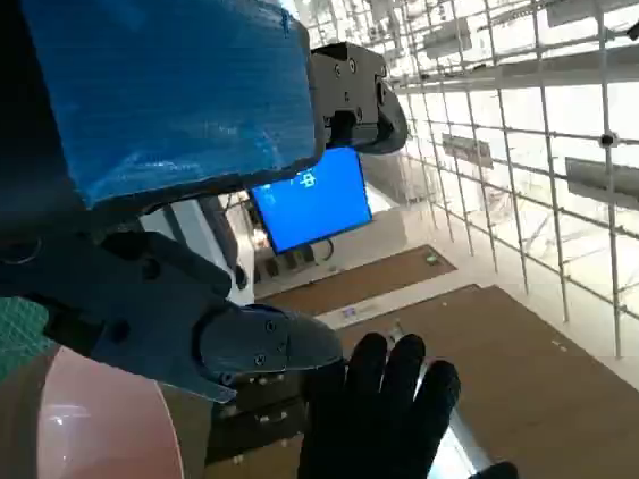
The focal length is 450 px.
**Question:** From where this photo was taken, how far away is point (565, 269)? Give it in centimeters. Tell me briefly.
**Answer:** From the viewpoint of this photo, point (565, 269) is 360 centimeters away.

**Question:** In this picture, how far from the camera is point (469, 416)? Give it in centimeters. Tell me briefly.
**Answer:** The range from the camera to point (469, 416) is 260 centimeters.

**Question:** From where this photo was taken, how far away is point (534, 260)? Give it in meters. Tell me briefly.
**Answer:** The depth of point (534, 260) is 3.85 meters.

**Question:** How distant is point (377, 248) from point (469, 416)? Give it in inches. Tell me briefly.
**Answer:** The actual distance between point (469, 416) and point (377, 248) is close to 111 inches.

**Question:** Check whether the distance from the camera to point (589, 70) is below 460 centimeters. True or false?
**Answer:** true

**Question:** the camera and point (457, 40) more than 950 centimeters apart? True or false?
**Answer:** false

